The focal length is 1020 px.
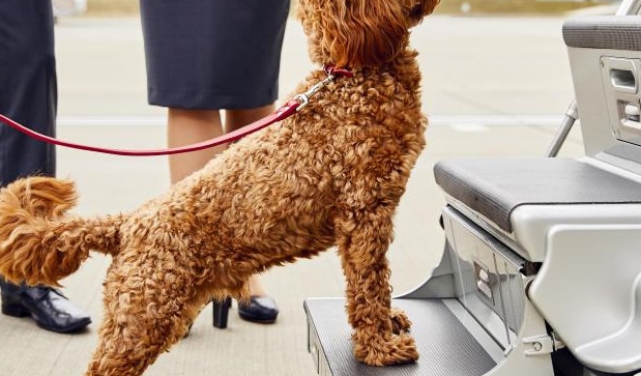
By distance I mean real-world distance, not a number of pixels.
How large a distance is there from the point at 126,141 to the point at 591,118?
15.6ft

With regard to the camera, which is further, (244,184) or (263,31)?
(263,31)

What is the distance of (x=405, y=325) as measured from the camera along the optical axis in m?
2.22

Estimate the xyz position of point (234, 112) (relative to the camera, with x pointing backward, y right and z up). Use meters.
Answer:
(-2.97, -0.25, 0.22)

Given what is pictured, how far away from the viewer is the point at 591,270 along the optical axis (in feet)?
5.93

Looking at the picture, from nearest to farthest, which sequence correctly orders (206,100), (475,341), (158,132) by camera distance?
(475,341)
(206,100)
(158,132)

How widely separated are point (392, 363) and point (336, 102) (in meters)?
0.53

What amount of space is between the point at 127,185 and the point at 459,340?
3245mm

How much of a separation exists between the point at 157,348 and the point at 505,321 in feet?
2.29

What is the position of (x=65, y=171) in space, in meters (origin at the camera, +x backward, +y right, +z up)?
(-5.60, -1.41, 0.09)

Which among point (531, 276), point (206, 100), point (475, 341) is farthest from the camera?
point (206, 100)

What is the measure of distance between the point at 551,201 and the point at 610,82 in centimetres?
47

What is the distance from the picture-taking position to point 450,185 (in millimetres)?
2276

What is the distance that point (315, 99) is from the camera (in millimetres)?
2051

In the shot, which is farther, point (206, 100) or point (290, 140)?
point (206, 100)

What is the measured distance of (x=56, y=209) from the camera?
2.04m

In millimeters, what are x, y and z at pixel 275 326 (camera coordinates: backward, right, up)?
(-3049, -134, -416)

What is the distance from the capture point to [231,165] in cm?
204

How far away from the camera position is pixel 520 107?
8.40 m

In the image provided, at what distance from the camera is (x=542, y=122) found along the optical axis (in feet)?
24.2

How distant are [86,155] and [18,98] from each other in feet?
10.8

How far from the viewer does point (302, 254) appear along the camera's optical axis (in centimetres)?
209

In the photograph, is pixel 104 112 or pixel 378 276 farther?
pixel 104 112
